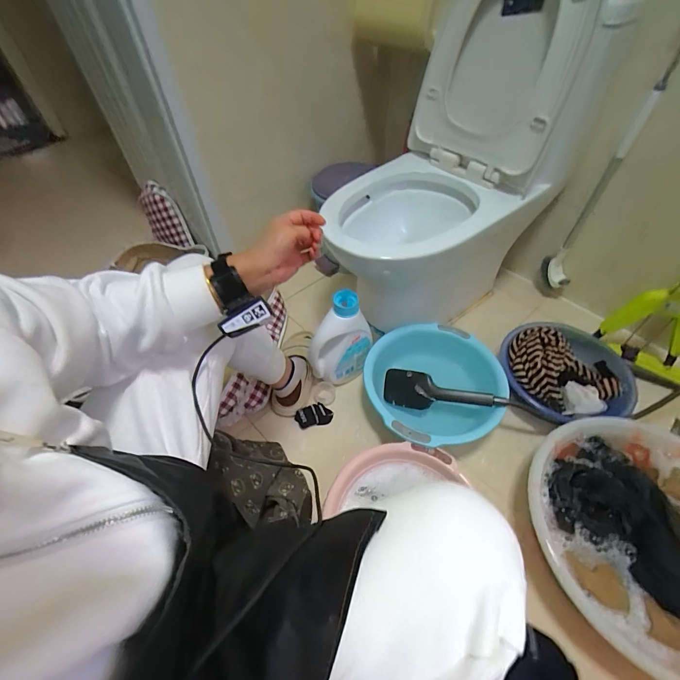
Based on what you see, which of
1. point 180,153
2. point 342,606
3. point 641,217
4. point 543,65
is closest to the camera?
point 342,606

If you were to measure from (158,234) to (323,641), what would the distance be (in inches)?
45.11

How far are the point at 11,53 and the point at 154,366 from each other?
2050 mm

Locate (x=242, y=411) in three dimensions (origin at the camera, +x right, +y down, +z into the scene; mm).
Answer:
(-224, 163, 798)

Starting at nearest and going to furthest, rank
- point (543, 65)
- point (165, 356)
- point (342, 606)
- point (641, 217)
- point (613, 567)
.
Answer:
point (342, 606)
point (165, 356)
point (613, 567)
point (543, 65)
point (641, 217)

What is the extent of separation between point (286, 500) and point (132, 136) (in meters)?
1.00

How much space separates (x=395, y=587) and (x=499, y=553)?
82mm

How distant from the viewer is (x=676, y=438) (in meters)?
0.68

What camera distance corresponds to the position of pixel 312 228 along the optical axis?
47.9cm

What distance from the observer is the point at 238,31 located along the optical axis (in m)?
0.58

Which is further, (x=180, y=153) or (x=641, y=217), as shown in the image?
(x=641, y=217)

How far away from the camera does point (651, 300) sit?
794 millimetres

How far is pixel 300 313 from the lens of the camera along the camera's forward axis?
113.6 centimetres

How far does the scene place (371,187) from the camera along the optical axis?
2.714 feet

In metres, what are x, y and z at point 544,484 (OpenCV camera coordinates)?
(0.384, 0.270, 0.651)

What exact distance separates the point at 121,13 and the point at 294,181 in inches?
17.97

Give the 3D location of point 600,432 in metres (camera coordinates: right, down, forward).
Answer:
(0.522, 0.184, 0.696)

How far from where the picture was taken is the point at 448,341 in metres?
0.86

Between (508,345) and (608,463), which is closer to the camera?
(608,463)

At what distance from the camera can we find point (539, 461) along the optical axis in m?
0.65

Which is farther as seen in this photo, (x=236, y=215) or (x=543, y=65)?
(x=236, y=215)

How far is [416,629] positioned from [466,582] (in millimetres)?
48

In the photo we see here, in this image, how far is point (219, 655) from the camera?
25.5cm
